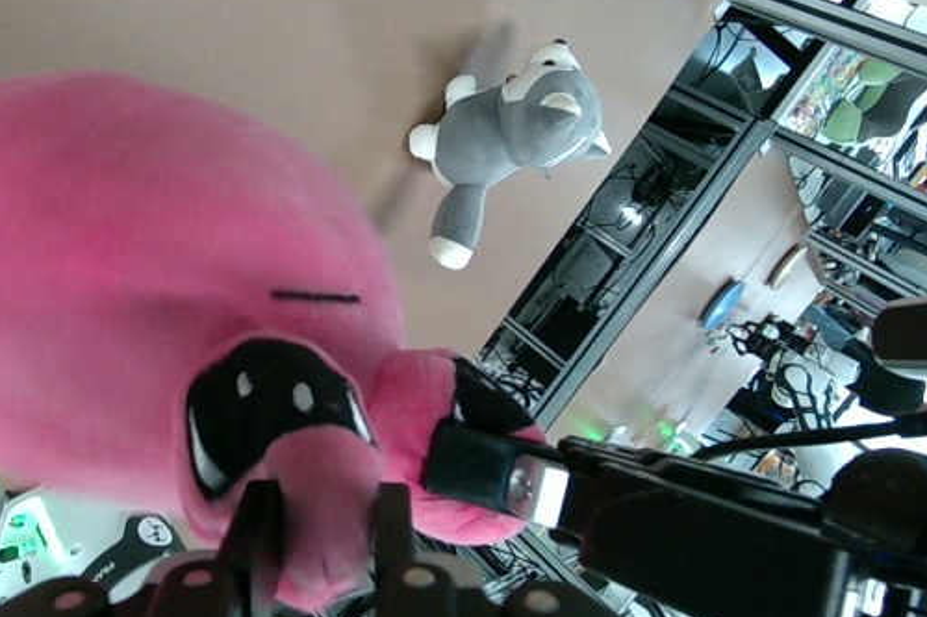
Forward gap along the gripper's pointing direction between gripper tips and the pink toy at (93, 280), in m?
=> About 0.044 meters, forward only.
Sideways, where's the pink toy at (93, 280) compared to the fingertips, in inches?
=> Close to 2.7 inches left.
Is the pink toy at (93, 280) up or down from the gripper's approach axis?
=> It's up in the gripper's frame.
